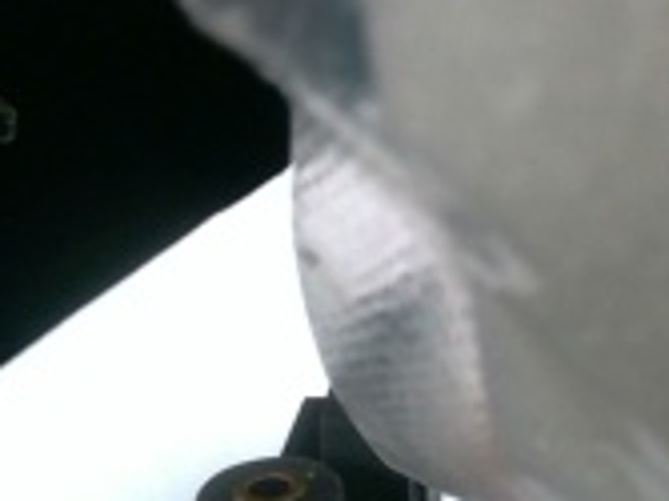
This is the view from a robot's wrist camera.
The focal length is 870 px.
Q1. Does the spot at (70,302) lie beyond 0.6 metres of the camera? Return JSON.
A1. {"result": false}

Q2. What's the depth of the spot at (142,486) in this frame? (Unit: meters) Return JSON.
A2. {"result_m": 0.313}

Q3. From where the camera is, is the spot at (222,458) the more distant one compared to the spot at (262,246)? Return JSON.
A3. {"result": false}

